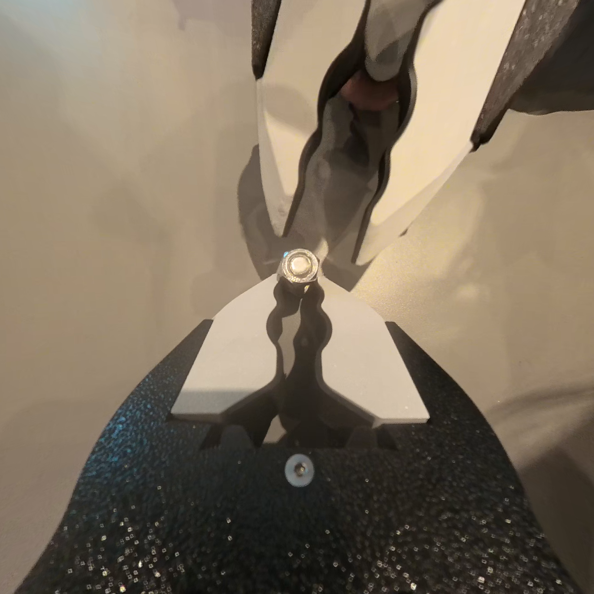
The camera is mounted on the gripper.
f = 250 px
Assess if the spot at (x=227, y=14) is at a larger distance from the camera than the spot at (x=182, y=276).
yep
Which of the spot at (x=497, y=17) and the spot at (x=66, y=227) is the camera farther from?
the spot at (x=66, y=227)
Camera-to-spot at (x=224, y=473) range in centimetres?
4.9 cm
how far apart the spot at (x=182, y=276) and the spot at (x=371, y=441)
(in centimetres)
13.3 cm
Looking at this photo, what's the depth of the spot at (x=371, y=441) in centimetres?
5.8 cm
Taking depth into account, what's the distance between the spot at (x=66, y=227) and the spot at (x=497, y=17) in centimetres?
22.1 cm
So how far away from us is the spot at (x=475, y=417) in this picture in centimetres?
6.3 cm
